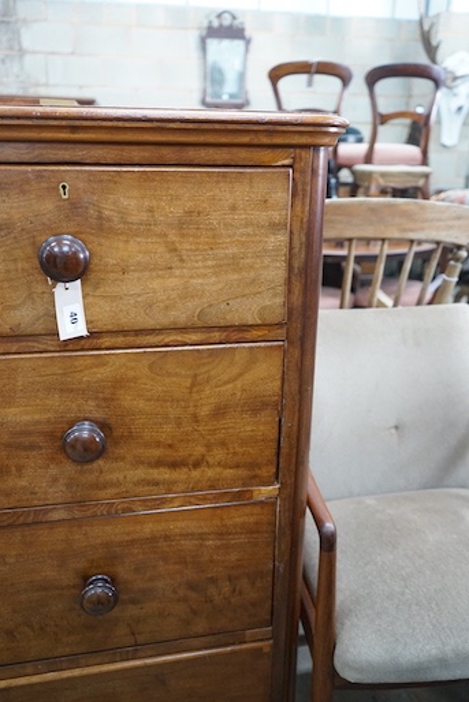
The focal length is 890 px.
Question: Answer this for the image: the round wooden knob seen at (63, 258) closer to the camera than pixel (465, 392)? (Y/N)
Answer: Y

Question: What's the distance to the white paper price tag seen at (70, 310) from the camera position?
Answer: 105.1 cm.

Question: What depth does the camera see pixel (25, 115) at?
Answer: Roughly 97.5 cm from the viewpoint.

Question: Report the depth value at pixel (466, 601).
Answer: Looks like 123.2 cm.

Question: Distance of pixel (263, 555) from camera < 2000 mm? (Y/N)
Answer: Y

